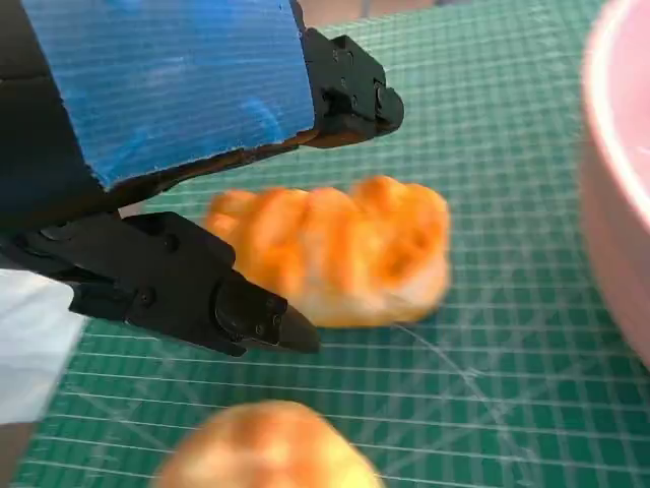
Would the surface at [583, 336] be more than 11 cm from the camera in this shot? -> Yes.
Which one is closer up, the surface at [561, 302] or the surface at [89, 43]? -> The surface at [89, 43].
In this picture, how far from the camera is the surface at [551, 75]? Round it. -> 24 cm.
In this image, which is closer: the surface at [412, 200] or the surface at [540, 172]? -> The surface at [412, 200].
